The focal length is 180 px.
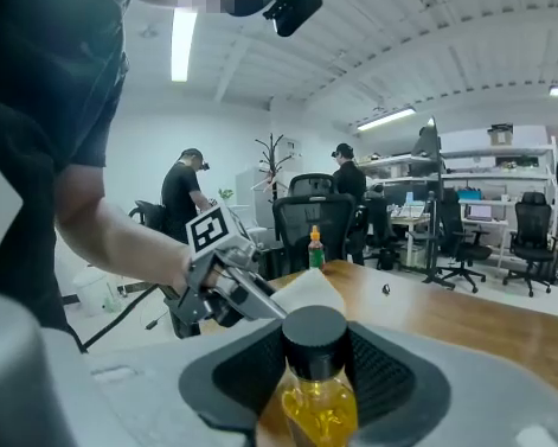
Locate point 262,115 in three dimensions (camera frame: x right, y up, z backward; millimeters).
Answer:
(-356, 1944, -3050)

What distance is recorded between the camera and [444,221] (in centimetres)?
155.2

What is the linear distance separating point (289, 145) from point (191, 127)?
164.3 centimetres

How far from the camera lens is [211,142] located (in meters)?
2.74

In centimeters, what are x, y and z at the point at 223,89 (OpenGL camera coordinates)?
(-90.3, 198.4, -238.4)

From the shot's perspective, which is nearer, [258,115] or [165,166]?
[165,166]

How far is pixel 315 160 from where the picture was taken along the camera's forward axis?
336.6 centimetres

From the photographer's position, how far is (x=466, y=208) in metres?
1.81

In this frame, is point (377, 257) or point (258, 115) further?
point (258, 115)

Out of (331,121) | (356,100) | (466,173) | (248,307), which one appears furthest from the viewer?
(331,121)

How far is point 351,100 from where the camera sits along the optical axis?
2844mm

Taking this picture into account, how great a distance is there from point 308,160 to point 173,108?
2460 millimetres

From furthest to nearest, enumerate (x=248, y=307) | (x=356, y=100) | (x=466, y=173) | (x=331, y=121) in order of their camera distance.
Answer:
(x=331, y=121), (x=356, y=100), (x=466, y=173), (x=248, y=307)

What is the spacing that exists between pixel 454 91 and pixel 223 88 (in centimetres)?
379.6

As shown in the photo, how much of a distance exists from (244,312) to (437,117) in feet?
14.66

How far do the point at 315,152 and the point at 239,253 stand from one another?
11.533ft

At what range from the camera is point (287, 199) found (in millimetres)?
1102

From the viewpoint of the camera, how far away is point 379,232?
2.21m

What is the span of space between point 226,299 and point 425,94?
4018 mm

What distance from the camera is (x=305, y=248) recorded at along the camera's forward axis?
1200 mm

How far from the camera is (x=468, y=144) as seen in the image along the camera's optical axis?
2245mm

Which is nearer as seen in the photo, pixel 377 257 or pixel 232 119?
pixel 377 257

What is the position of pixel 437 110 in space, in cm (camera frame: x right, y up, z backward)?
(279.8, 218.7, -221.2)
